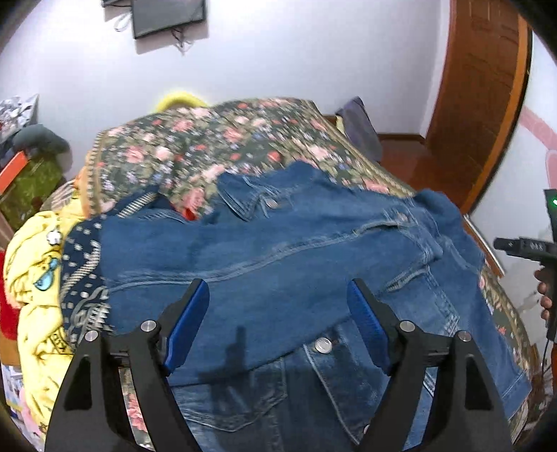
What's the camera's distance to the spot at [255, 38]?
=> Around 89.0 centimeters
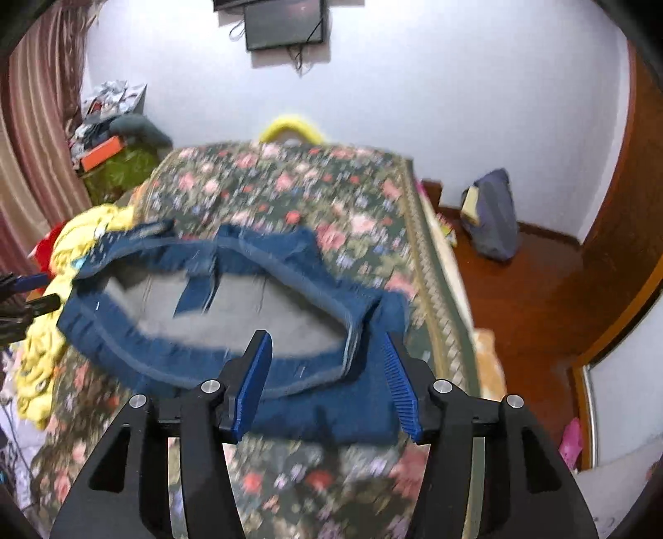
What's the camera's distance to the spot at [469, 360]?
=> Around 26.9 centimeters
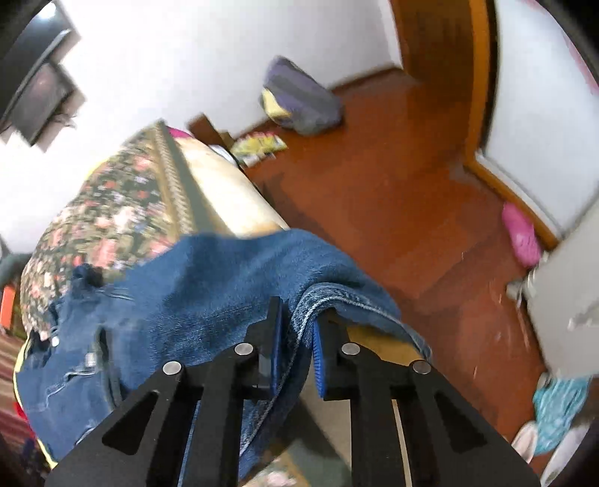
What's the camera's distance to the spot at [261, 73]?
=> Around 100.9 centimeters
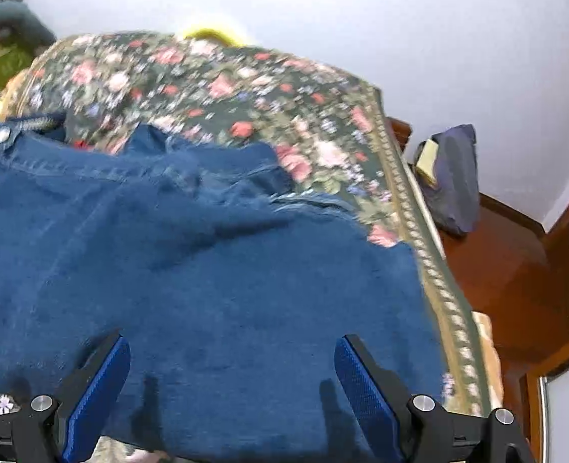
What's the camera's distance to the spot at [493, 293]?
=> Around 109.0 centimeters
